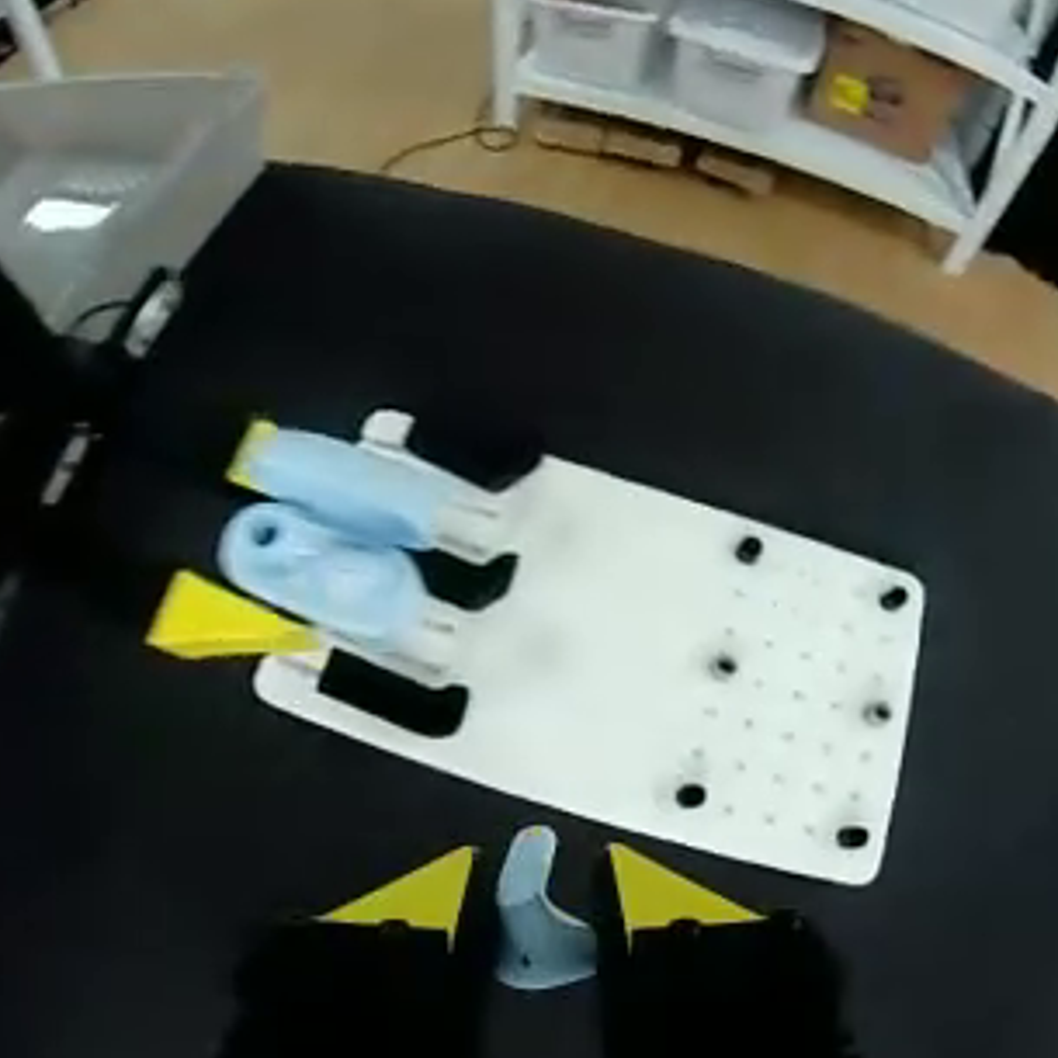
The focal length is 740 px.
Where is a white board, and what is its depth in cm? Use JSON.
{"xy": [615, 719], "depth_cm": 31.7}
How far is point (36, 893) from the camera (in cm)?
26.8
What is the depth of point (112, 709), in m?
0.30
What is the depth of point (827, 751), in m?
0.32
